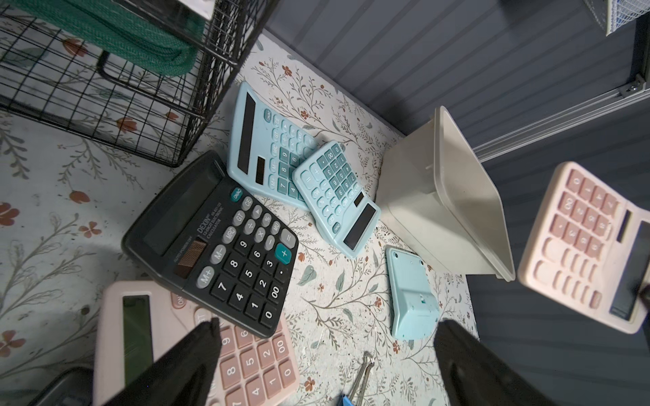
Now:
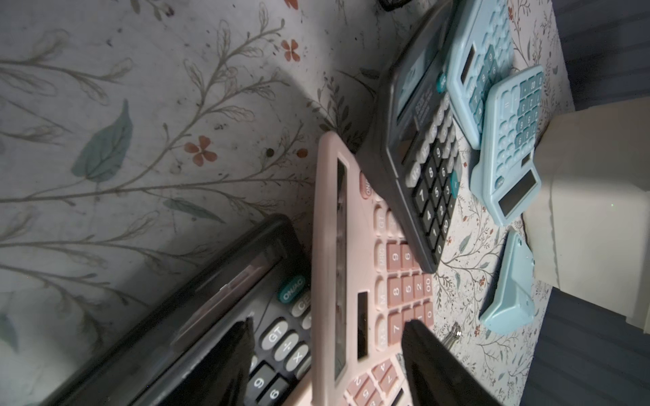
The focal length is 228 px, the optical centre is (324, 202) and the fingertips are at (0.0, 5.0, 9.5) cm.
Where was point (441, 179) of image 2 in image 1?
[256, 260]
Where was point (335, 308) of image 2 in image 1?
out of view
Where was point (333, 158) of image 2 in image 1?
[113, 300]
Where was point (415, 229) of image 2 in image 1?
[225, 314]
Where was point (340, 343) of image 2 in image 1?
out of view
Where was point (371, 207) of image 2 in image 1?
[189, 311]
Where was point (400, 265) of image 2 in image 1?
[236, 344]
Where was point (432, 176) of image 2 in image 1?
[238, 264]
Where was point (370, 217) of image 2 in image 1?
[188, 320]
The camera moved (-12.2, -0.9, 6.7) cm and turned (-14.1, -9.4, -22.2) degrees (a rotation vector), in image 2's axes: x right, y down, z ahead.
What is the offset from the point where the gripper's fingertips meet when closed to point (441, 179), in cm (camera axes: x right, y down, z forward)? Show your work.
Match in image 1: (256, 260)
Lens distortion: small
With the camera's turn undone = (256, 260) rotated by (14.1, 9.4, 22.2) degrees = (290, 182)
Disparity in x = 290 - 441 = -151 px
Pixels from centre = 290 - 324 = -34 px
Depth = (focal length * move right - pixels from centre * move ahead) / disparity = (228 * (-12.2) - (-34) * 6.7) / (-151) = (-2781.6 - (-227.8)) / (-151) = -2553.8 / (-151) = 16.9 cm
Right of the camera = (x - centre x) * depth / focal length = (441 - 324) * 16.9 / 228 = 8.7 cm
Down from the camera = (y - centre y) * depth / focal length = (179 - 202) * 16.9 / 228 = -1.7 cm
Offset = (right, down, depth) - fingertips = (8.7, -1.7, 16.9) - (0.0, 5.0, 9.5) = (8.7, -6.7, 7.4) cm
Would closing now pinch that exact spot? no
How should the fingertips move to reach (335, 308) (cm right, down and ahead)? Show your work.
Match in image 1: out of view, so can't triangulate
Estimated depth ≈ 10.3 cm
Right of the camera ≈ 0.5 cm
Down from the camera ≈ 4.5 cm
Offset = (right, down, depth) - fingertips = (0.5, 4.5, 10.3) - (0.0, 5.0, 9.5) = (0.5, -0.5, 0.8) cm
Would closing now pinch that exact spot? maybe
